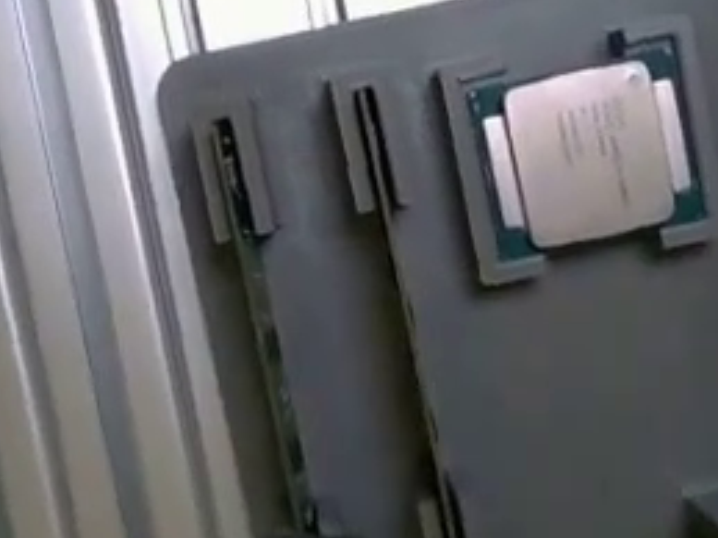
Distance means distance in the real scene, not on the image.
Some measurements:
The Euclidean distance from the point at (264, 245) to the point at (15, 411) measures 0.09m.
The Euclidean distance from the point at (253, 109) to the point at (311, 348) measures 0.07m.
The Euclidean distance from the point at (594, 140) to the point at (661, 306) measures 0.05m.
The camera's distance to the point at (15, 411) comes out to 0.30m.
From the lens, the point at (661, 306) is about 0.30m away.
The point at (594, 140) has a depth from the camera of 0.28m.
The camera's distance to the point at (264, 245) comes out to 0.30m.
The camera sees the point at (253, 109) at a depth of 0.28m.
